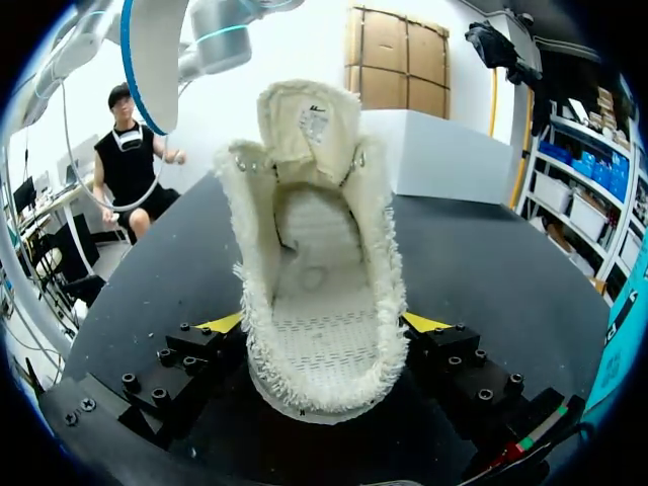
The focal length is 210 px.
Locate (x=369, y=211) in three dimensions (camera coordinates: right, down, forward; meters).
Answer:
(0.022, -0.015, 0.105)

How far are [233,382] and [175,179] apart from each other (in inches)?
70.49

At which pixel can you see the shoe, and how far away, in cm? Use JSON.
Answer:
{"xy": [322, 294], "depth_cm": 12.4}

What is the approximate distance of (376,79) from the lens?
3.564ft

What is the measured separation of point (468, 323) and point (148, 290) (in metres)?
0.252

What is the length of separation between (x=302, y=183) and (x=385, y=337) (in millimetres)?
141

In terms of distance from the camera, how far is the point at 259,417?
73mm

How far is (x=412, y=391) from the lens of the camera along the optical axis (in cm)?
8.7

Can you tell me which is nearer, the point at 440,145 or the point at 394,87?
the point at 440,145

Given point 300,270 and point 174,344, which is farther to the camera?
point 300,270

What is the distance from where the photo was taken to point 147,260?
0.531 feet

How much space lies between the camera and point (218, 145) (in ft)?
4.218

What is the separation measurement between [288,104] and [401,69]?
1513mm

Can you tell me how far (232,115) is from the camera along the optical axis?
1.193m

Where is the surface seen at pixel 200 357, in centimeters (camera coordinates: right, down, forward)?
(-4.5, 4.3, 6.1)

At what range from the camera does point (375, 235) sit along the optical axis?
99 mm

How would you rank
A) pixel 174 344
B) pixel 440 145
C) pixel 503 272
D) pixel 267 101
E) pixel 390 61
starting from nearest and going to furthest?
pixel 174 344 → pixel 267 101 → pixel 503 272 → pixel 440 145 → pixel 390 61

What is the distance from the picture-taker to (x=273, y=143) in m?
0.153
